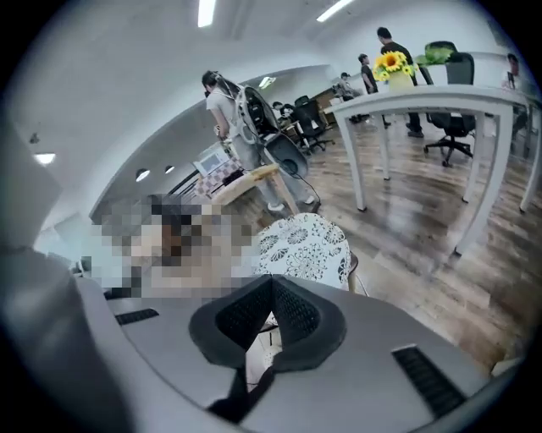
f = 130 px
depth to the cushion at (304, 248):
0.4 m
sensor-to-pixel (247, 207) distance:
2.1 m
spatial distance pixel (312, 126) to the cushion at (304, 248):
2.8 m
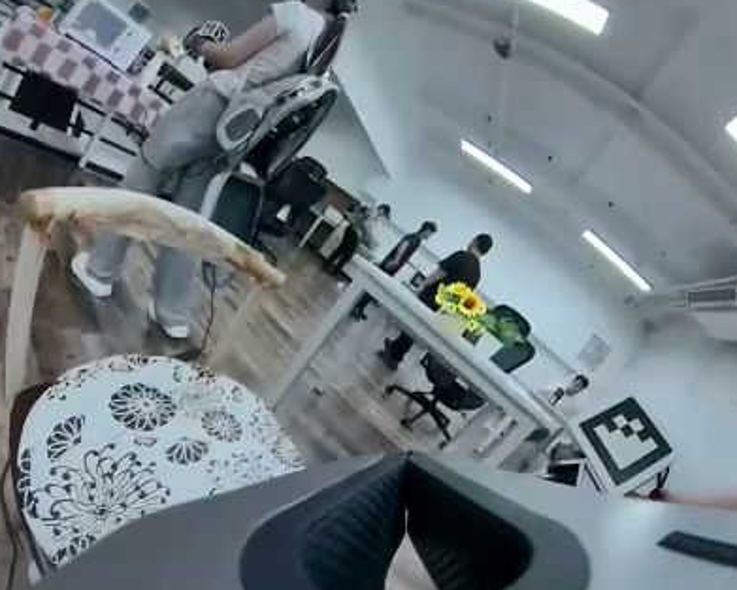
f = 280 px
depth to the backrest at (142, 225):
0.3 m
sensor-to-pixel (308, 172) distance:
2.7 m
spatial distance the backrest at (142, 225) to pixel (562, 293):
5.4 m
